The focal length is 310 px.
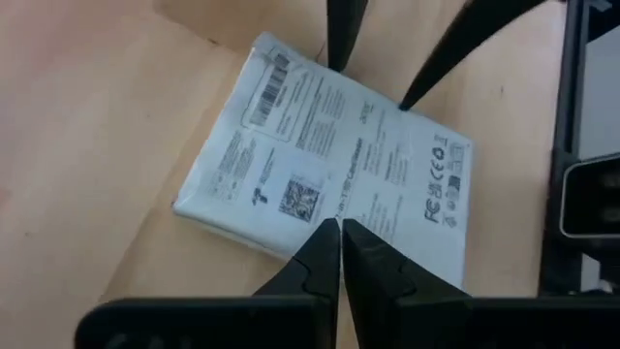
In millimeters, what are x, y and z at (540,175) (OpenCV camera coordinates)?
(132, -1, 181)

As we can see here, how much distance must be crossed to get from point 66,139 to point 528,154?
0.757 feet

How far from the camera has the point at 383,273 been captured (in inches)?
2.62

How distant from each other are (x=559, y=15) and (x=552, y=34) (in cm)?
2.1

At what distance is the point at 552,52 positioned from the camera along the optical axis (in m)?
0.211

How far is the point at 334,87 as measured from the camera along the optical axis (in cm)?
14.5

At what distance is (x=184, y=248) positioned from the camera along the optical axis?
0.121m

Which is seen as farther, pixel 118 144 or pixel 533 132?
pixel 533 132

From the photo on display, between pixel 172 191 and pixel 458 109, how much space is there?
0.154 m

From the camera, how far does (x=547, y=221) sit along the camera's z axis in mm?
173

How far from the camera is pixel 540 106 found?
0.640 feet

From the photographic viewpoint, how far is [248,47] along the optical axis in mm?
152

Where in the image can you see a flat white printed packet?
[329,154]

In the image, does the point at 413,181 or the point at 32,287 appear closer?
the point at 32,287

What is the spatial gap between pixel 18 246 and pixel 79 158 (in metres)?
0.036

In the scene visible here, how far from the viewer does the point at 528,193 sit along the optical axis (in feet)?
0.575

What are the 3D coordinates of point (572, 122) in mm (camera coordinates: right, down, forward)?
(165, -35, 197)

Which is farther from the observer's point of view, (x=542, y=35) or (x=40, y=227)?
(x=542, y=35)
